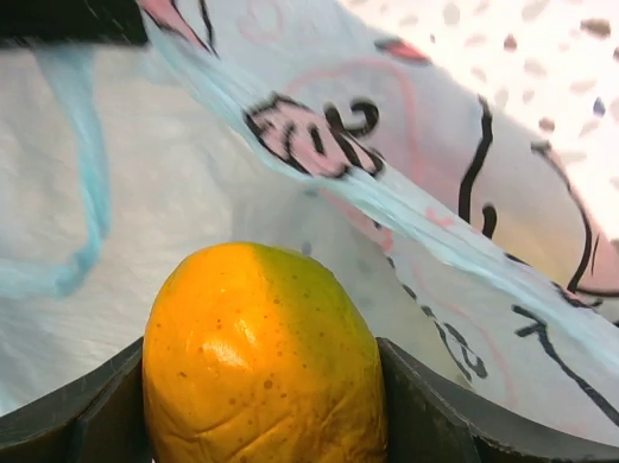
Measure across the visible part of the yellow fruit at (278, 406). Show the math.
True size ≈ 5.7 cm
Endpoints: (145, 406), (384, 406)
Size in the image = 384 - 145 = 239 px
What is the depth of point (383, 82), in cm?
18.0
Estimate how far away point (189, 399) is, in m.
0.10
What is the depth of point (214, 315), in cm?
10.3
